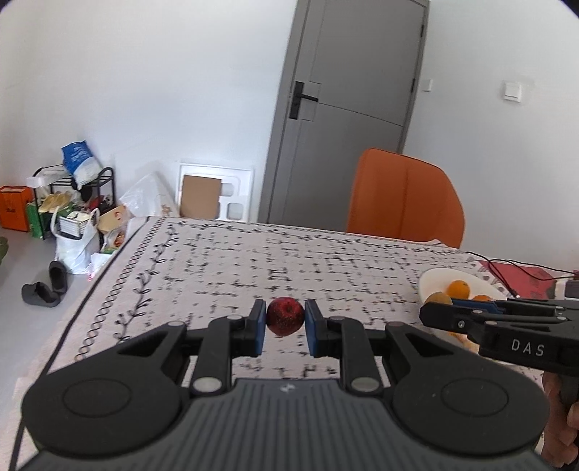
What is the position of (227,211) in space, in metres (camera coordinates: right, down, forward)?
(-0.379, -0.191, 1.679)

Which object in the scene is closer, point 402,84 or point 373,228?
point 373,228

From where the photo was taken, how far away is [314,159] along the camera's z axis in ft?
5.319

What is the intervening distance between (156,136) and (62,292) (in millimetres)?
1073

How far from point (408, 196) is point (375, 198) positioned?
178 millimetres

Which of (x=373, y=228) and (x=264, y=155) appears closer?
(x=373, y=228)

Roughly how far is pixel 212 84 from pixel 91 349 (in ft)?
5.127

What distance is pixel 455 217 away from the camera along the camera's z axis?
30.88 inches

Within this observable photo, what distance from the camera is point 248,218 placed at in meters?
1.717

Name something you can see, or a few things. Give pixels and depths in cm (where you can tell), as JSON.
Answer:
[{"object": "small dark red fruit", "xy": [285, 316], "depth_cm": 13.2}, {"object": "black cable", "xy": [504, 282]}, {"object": "patterned tablecloth", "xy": [290, 261], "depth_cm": 38.8}, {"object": "grey door", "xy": [347, 109], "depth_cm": 149.6}, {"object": "orange chair", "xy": [405, 196], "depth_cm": 80.6}]

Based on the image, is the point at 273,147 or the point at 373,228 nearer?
the point at 373,228

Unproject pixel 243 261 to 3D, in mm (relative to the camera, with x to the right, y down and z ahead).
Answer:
(-60, 27, 364)

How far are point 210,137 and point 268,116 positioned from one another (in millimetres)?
372

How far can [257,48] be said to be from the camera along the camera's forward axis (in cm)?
126.8

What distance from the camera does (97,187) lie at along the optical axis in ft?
4.333

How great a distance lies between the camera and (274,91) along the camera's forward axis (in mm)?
1407

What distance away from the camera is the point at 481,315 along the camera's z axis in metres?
0.127

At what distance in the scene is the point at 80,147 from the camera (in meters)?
1.259
